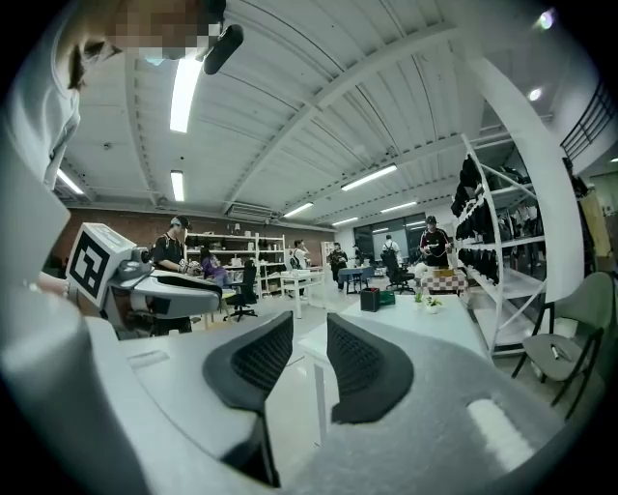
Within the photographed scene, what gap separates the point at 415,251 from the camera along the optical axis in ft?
14.771

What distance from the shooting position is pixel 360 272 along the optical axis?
11.629 ft

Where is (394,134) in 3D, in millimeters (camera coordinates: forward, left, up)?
(1803, -1331, 1728)

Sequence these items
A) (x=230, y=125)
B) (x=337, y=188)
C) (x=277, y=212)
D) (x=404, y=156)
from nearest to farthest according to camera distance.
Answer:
(x=230, y=125) < (x=404, y=156) < (x=337, y=188) < (x=277, y=212)

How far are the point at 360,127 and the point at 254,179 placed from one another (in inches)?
89.52

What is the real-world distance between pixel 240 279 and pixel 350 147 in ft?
12.902

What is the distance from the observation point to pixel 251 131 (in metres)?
1.682

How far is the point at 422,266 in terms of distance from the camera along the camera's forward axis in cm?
339.7

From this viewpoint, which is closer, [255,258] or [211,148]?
[211,148]

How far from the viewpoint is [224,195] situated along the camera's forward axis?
335.1cm

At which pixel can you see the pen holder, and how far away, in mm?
(370, 299), 724 mm

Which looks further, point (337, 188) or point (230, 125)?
point (337, 188)

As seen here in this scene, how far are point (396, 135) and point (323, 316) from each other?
3.344 metres

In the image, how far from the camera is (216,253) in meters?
3.857

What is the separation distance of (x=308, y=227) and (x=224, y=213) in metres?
3.011

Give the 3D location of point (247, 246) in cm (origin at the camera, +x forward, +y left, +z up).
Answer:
(432.3, 194.4, -6.2)

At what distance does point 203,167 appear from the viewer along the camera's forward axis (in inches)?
85.86

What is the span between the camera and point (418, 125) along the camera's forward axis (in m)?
1.528
